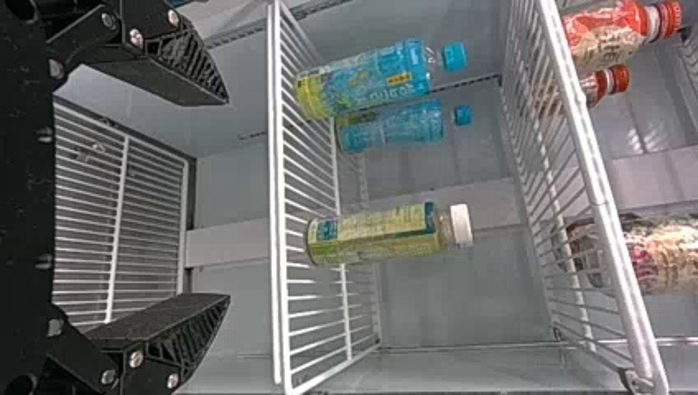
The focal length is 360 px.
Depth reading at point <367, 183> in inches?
28.6 inches
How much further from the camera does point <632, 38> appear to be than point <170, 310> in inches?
8.3 inches
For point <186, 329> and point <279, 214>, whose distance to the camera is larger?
Point <279, 214>
